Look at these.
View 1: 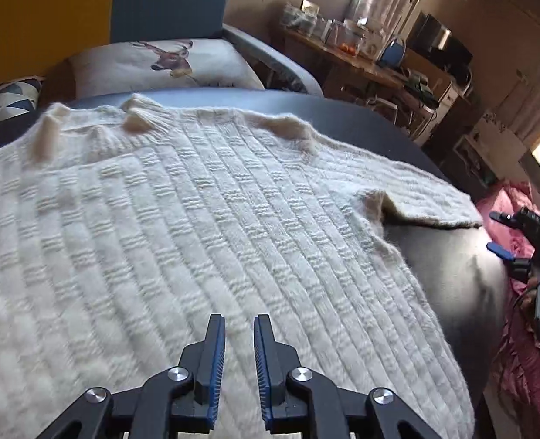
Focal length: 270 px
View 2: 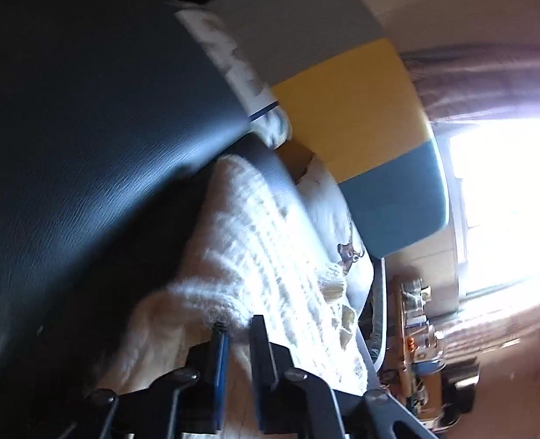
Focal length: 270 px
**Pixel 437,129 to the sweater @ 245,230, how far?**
Best guess: 45.7 inches.

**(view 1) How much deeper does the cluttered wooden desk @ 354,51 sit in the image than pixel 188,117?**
About 32.0 inches.

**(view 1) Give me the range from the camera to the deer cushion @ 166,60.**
It's roughly 22.2 inches from the lens.

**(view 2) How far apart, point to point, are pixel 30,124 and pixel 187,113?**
Approximately 5.5 inches.

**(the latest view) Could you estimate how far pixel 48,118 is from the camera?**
Around 4.1 inches.

